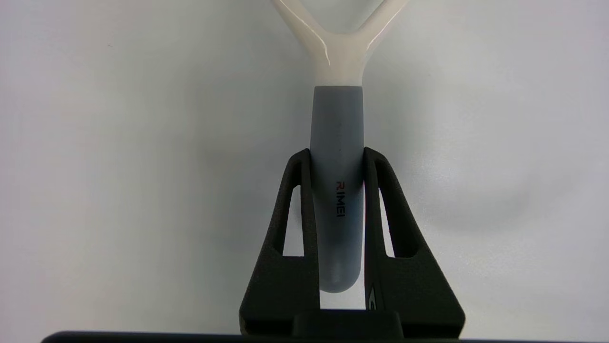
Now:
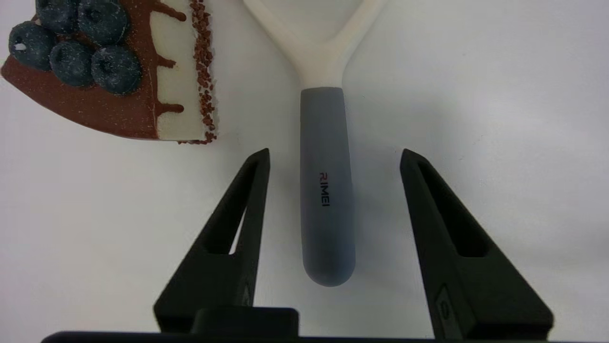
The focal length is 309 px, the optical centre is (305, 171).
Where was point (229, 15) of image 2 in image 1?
out of view
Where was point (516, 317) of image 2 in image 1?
on the gripper
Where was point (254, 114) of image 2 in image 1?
out of view
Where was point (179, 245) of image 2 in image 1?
out of view
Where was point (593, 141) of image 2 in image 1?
[74, 76]
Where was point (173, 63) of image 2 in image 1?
out of view
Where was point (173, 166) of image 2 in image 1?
out of view
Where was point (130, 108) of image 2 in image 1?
out of view
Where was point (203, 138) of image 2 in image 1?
out of view
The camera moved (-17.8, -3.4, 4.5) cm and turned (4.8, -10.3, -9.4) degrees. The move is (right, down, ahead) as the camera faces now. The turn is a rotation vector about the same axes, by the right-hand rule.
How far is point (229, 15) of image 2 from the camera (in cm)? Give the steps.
Match in image 1: out of view, so can't triangulate
Depth by eye ≈ 13.6 cm
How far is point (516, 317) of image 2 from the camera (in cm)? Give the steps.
Match in image 1: it moves with the camera, so can't triangulate
Depth by eye ≈ 7.0 cm
